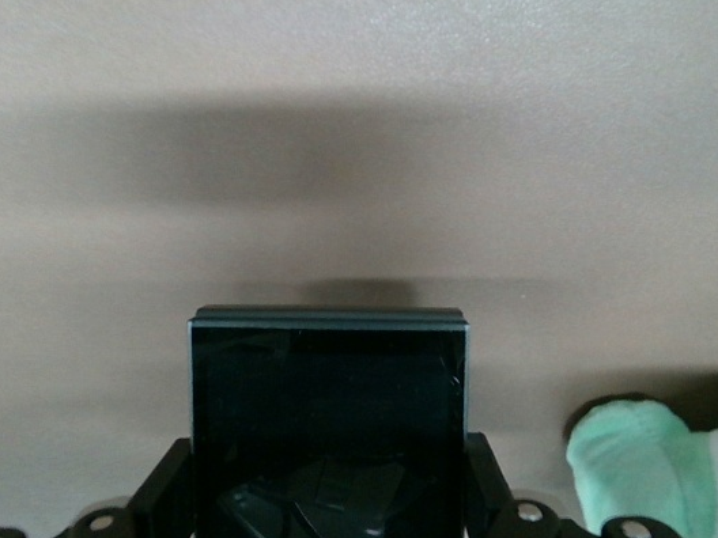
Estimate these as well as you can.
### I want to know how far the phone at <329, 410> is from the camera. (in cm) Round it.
14 centimetres

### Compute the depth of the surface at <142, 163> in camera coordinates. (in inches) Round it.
6 inches

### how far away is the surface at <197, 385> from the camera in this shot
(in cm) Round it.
14 centimetres

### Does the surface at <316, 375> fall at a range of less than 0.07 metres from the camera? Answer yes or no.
no

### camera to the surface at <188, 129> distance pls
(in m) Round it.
0.16 metres

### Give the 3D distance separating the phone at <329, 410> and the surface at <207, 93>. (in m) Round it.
0.10 metres

